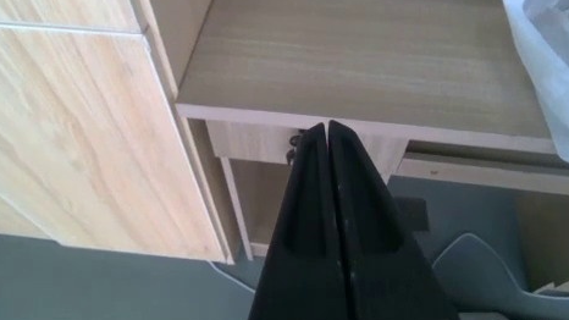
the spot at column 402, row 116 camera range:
530 mm
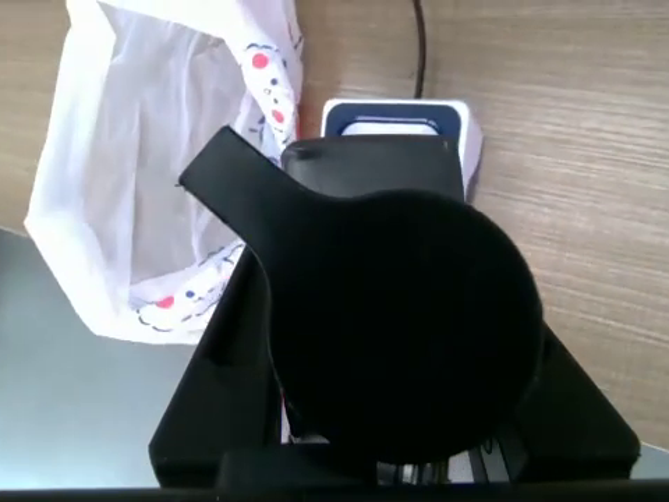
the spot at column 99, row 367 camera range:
1407 mm
